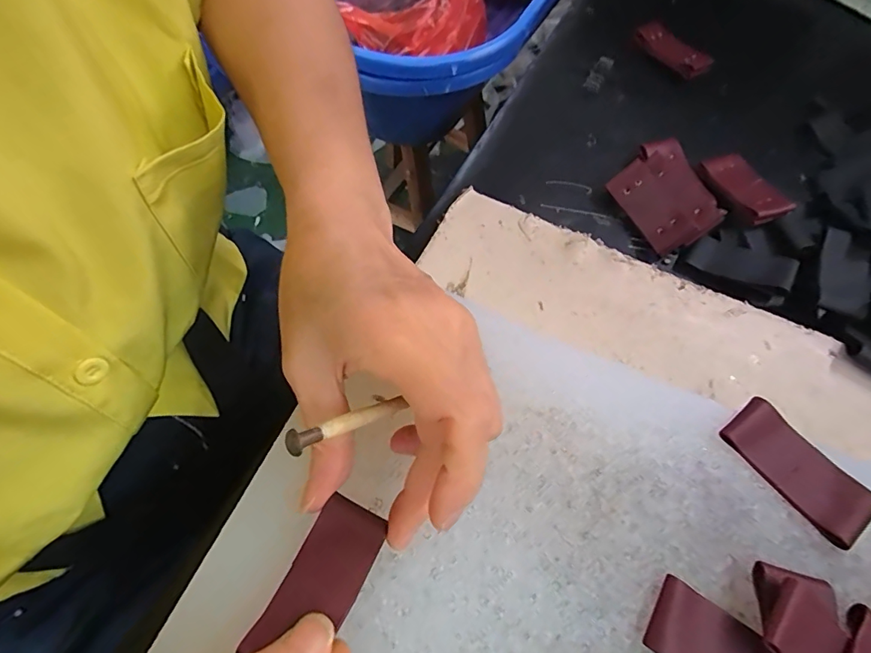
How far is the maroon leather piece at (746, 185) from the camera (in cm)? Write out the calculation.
Edges: (707, 159), (775, 219)
True size ≈ 6.1 cm
Size in pixels = √((775 - 707)² + (219 - 159)²) = 91 px
Focal length ≈ 460 px
Depth = focal length × true size / size in pixels = 460 × 6.1 / 91 = 30.8 cm
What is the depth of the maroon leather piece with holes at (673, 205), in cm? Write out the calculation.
Edges: (641, 145), (703, 235)
True size ≈ 7.3 cm
Size in pixels = √((703 - 641)² + (235 - 145)²) = 109 px
Depth = focal length × true size / size in pixels = 460 × 7.3 / 109 = 30.8 cm
